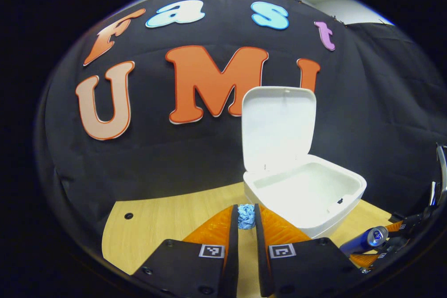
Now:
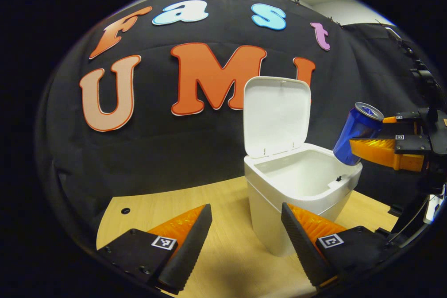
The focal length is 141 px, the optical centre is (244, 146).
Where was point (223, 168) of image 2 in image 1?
[224, 173]
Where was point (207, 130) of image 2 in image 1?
[207, 138]
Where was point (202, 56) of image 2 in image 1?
[199, 60]
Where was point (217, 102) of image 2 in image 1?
[216, 108]
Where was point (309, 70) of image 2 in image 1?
[313, 72]
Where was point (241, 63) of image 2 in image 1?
[241, 67]
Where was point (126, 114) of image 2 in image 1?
[124, 123]
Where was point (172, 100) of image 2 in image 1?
[169, 108]
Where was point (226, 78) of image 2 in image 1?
[225, 83]
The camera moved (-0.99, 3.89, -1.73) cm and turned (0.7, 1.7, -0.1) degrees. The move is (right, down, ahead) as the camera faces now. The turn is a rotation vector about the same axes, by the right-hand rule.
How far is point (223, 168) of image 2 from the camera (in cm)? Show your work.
Same point in image 1: (224, 173)
Lens distortion: too large to triangulate
Depth by eye ≈ 65.3 cm
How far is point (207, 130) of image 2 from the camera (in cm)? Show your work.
Same point in image 1: (207, 138)
Lens distortion: small
With the camera's turn undone = (207, 138) rotated by (-0.7, -1.7, 0.1) degrees = (203, 140)
Parallax in y = 140 − 130 = 10 px
Pixels from centre = 140 − 146 = -6 px
Depth = (focal length × move down − pixels from centre × move ahead) / parallax = (141 × 3.89 − (-6) × (-1.73)) / 10 = (548.49 − 10.38) / 10 = 538.11 / 10 = 53.8 cm
